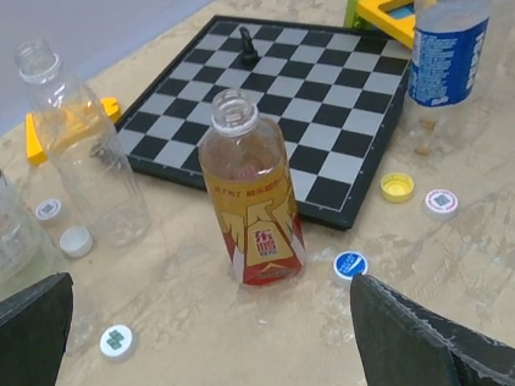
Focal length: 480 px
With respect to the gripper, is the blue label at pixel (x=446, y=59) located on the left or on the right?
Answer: right
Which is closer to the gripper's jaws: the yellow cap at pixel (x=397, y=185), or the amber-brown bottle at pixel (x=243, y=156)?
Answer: amber-brown bottle
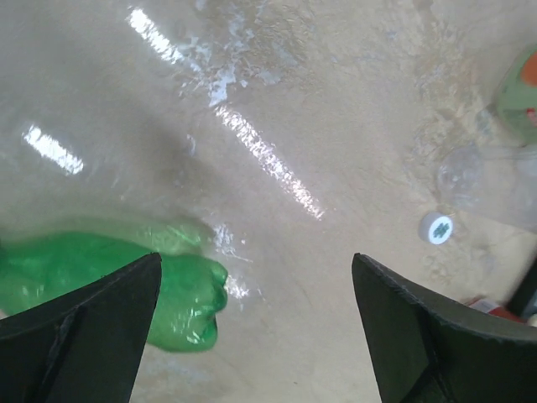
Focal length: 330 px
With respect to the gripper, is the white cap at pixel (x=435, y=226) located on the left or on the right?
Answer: right
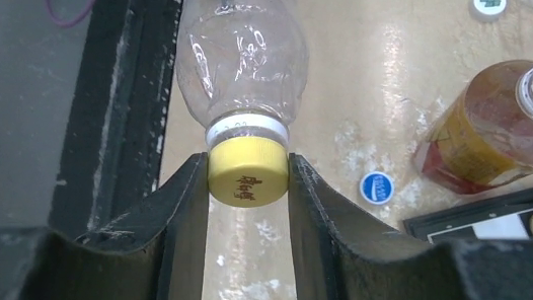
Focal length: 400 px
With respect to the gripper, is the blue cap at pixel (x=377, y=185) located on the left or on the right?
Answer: right
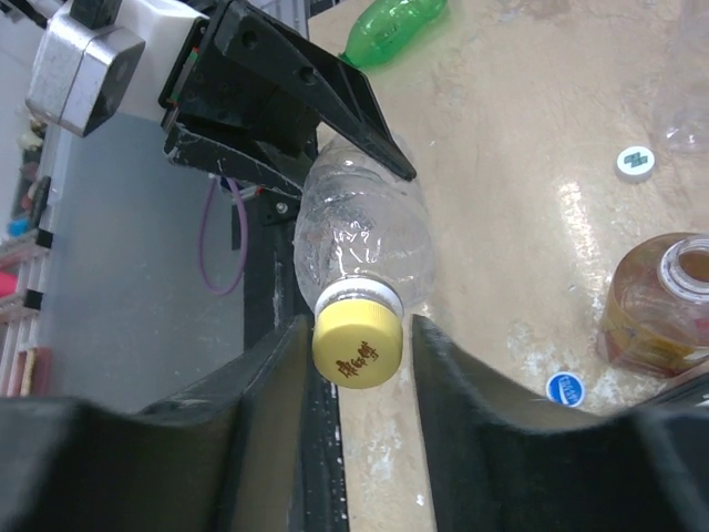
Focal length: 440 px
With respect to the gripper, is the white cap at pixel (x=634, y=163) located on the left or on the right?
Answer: right
